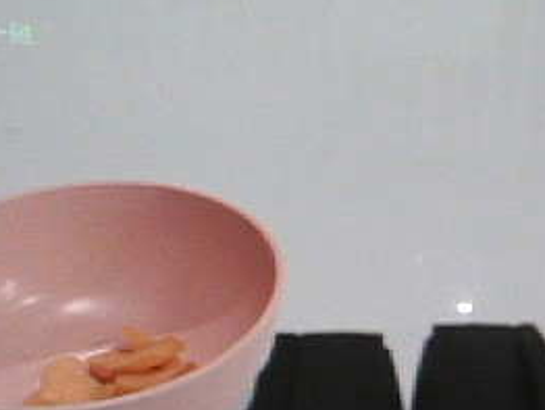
- How far from the camera would you say the ham @ 113,367 is?
A) 14.7 in
B) 6.0 in
C) 9.4 in
D) 23.0 in
- A) 14.7 in
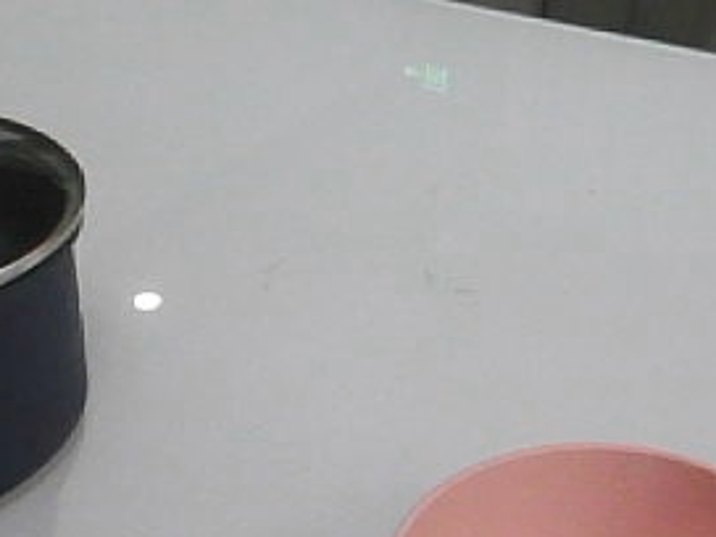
- How far from the camera would you say the spot at pixel 475,485 is?
A) 9.3 in
B) 25.4 in
C) 15.3 in
- C) 15.3 in
